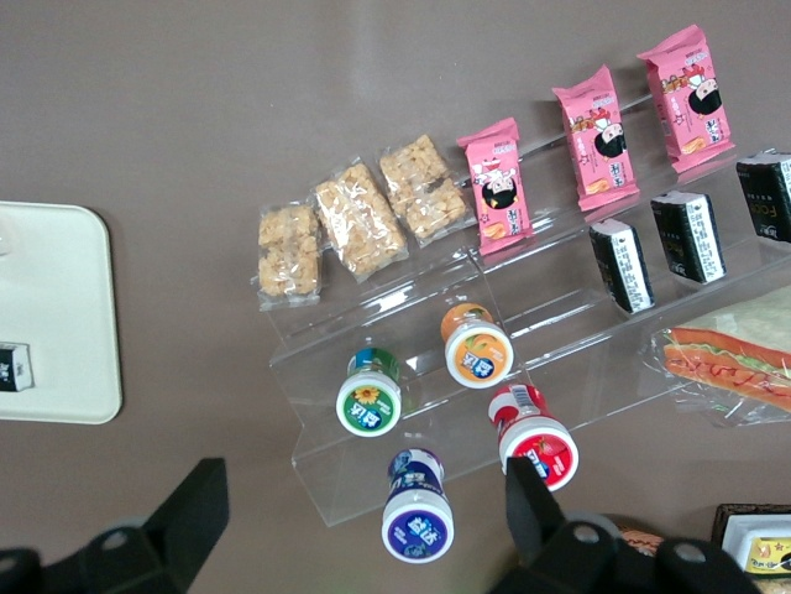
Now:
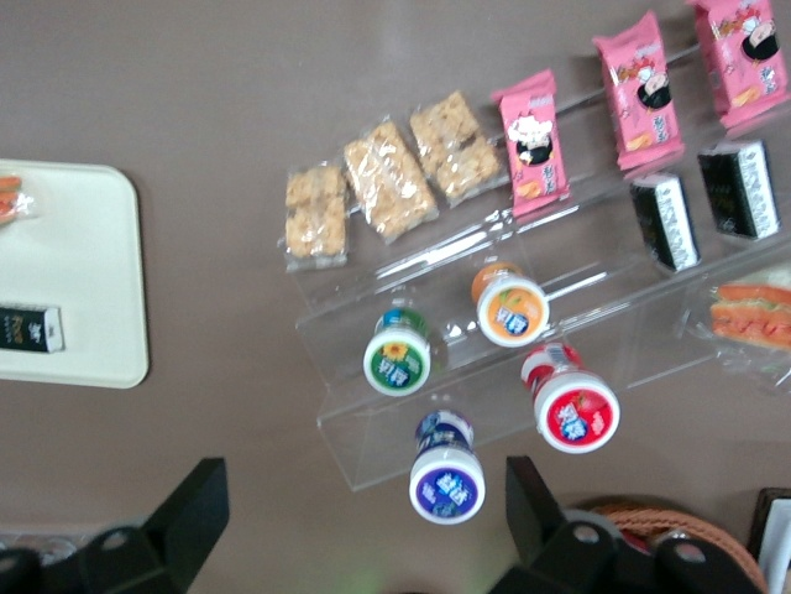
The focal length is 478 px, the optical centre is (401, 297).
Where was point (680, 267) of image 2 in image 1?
[636, 309]
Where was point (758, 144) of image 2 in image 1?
[703, 197]
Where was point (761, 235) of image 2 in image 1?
[709, 279]
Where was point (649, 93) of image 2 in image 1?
[606, 141]
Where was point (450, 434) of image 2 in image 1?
[421, 475]
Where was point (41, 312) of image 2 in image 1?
[9, 350]
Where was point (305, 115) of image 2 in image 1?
[277, 155]
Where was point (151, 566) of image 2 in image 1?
on the gripper
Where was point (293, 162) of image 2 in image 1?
[266, 201]
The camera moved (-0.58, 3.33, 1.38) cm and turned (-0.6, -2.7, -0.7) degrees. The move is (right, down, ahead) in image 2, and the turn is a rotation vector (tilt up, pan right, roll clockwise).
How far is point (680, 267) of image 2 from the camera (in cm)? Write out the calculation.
In image 1: (636, 309)
Lens distortion: small
Corrected for the turn = (636, 309) rotated by (0.6, 2.7, 0.7) degrees = (664, 307)
Disparity in y = 307 - 267 = 40 px
Pixels from centre = 307 - 297 = 10 px
Depth = (focal length * move down - pixels from centre * move ahead) / disparity = (478 * 3.33 - 10 * 1.38) / 40 = (1591.74 - 13.8) / 40 = 1577.94 / 40 = 39.4 cm
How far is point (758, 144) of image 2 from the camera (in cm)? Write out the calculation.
In image 1: (703, 197)
Lens distortion: small
Corrected for the turn = (703, 197) rotated by (0.6, 2.7, 0.7) degrees = (738, 192)
Disparity in y = 192 - 144 = 48 px
Pixels from centre = 192 - 297 = -105 px
Depth = (focal length * move down - pixels from centre * move ahead) / disparity = (478 * 3.33 - (-105) * 1.38) / 48 = (1591.74 - (-144.9)) / 48 = 1736.64 / 48 = 36.2 cm
